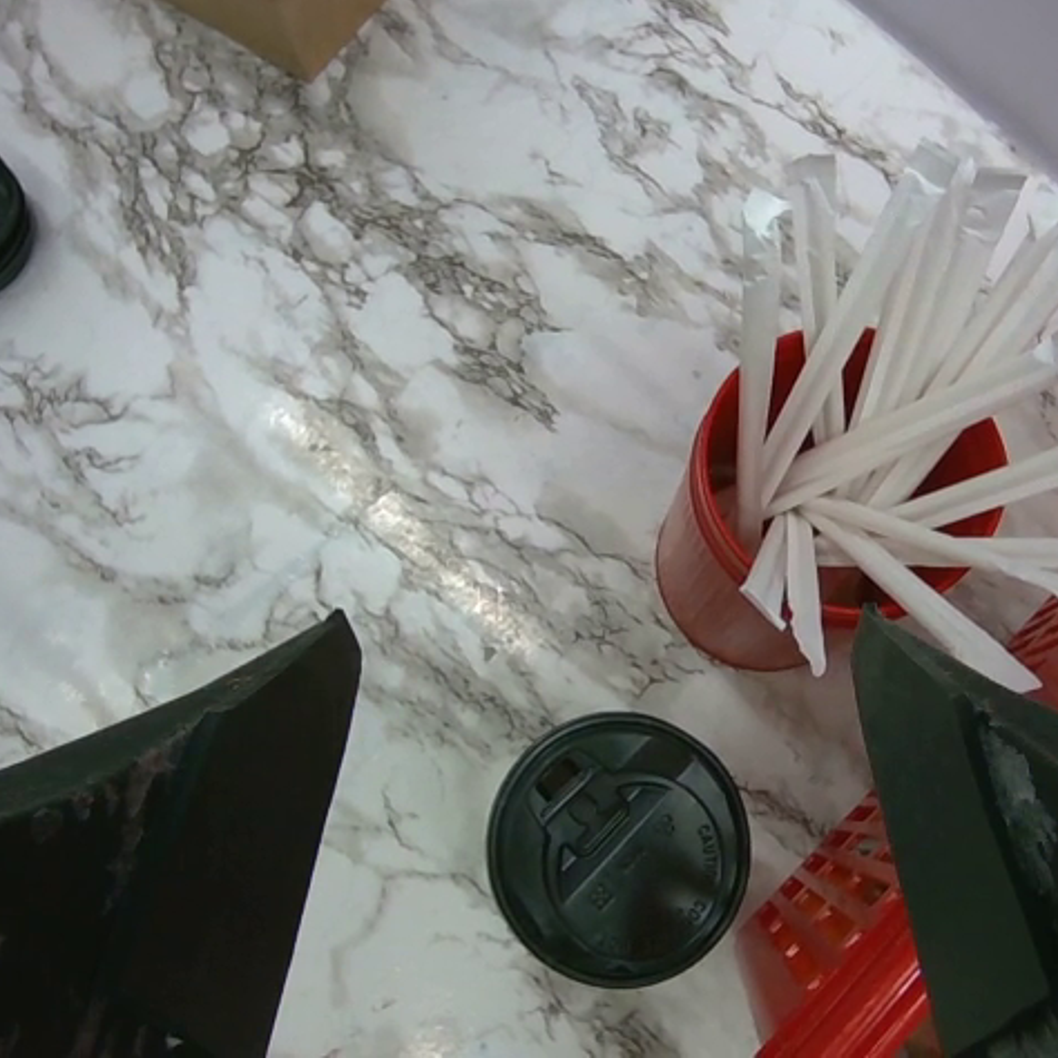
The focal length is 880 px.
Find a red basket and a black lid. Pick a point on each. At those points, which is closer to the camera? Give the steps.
Red basket: at (851, 974), depth ≈ 18.4 cm
Black lid: at (619, 833), depth ≈ 29.2 cm
Compare the depths: 18.4 < 29.2
Closer: red basket
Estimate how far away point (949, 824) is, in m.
0.106
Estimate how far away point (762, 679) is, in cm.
42.6
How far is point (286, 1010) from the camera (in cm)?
37.3
